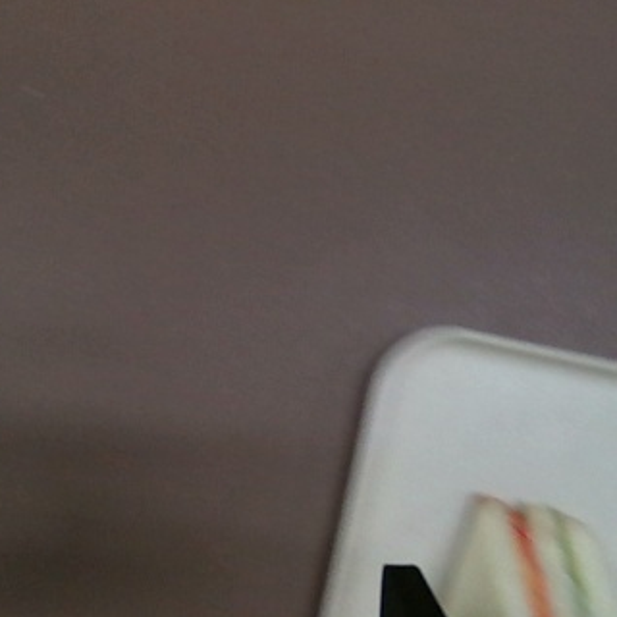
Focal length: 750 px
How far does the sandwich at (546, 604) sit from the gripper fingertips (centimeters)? 22.3 cm
